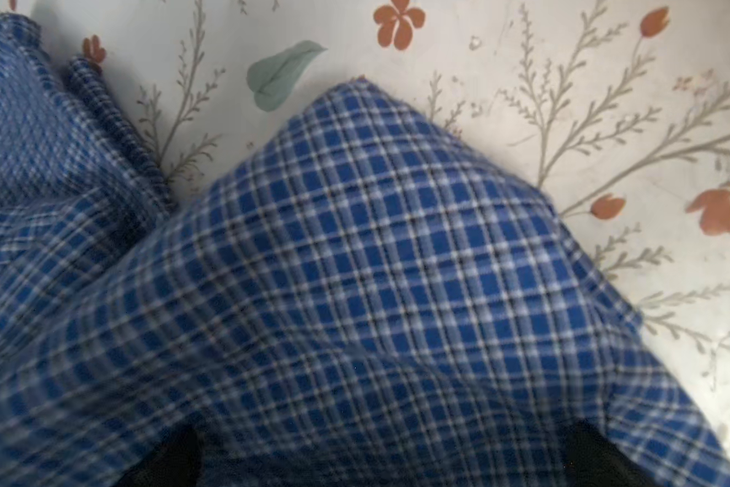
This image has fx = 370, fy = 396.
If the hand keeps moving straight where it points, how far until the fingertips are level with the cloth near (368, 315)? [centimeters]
1.3 cm
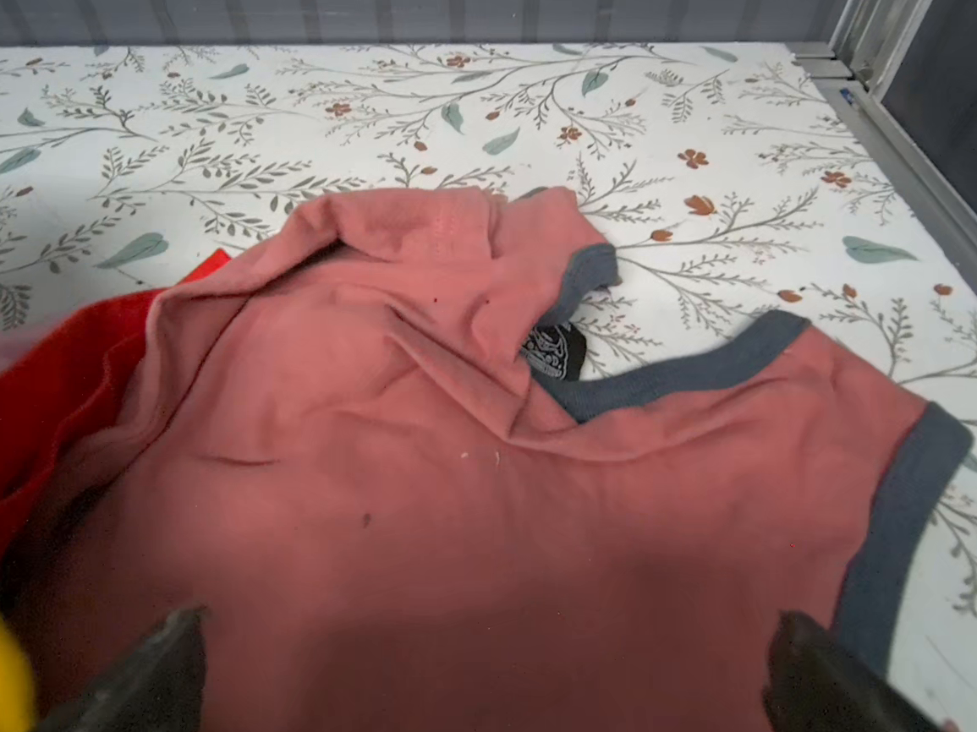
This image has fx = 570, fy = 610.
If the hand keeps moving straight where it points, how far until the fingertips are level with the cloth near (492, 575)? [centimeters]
4.2 cm
